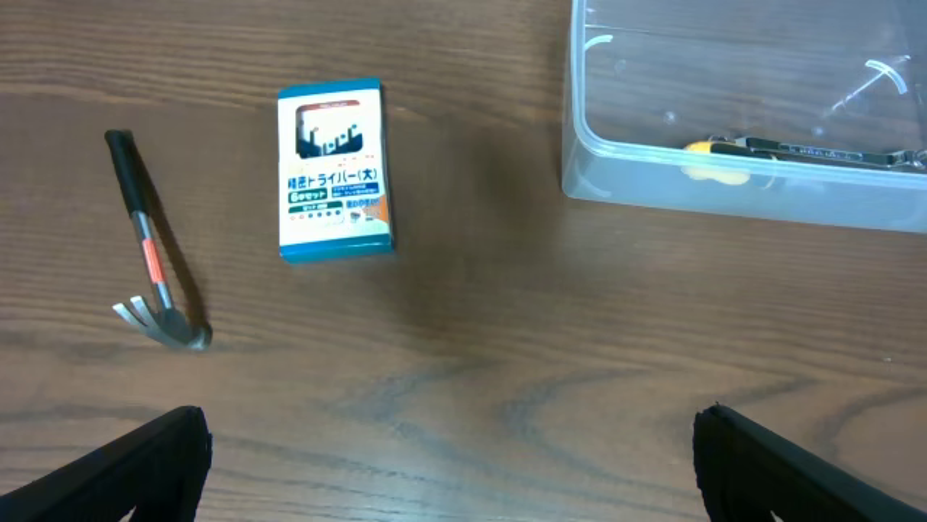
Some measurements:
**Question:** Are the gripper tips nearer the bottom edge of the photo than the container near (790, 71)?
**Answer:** yes

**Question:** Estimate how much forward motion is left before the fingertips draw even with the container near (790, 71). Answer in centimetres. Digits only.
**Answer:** 34.8

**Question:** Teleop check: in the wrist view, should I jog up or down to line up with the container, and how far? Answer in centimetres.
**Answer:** up 4.3

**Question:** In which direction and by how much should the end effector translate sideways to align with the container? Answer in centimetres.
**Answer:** right 27.0

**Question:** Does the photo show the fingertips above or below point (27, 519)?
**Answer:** above

